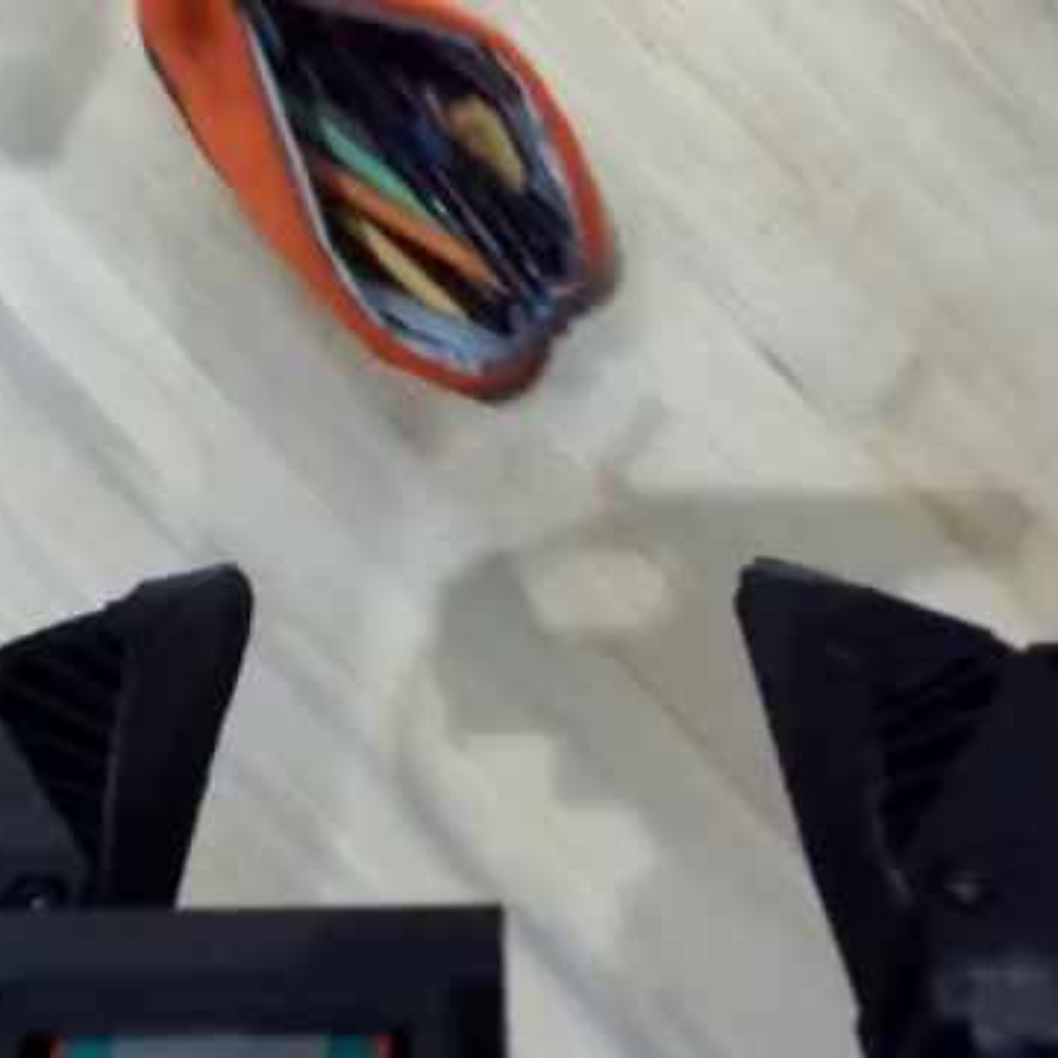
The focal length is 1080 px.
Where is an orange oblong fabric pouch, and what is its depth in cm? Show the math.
Position in the image: (371, 113)
Endpoints: (271, 239), (515, 50)
Size in the image = √((515 − 271)² + (239 − 50)²) = 309 px
Physical size ≈ 11.1 cm
Distance from the camera = focal length × physical size / size in the image = 1080 × 11.1 / 309 = 38.8 cm
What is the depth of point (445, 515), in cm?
46.4
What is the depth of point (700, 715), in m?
0.45
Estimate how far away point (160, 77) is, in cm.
46.0
